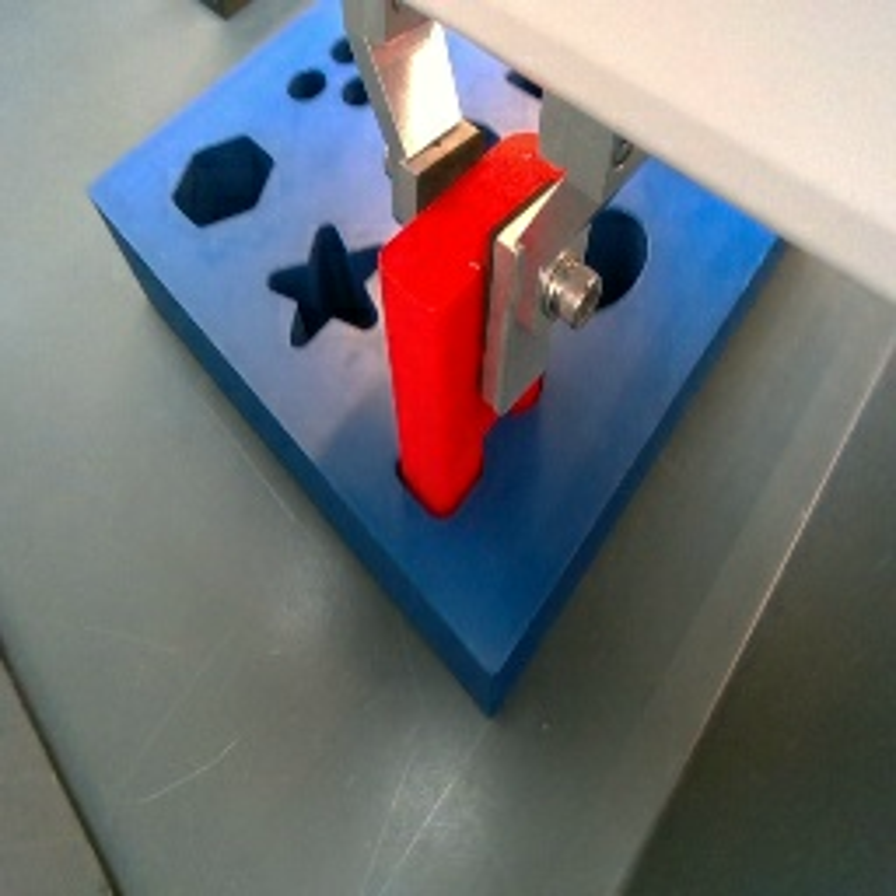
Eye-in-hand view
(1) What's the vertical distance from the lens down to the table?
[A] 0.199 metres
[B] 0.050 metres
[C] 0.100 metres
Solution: A
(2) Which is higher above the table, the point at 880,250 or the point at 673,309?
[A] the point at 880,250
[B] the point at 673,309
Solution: A
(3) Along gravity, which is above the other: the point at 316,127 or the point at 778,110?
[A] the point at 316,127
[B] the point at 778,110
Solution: B
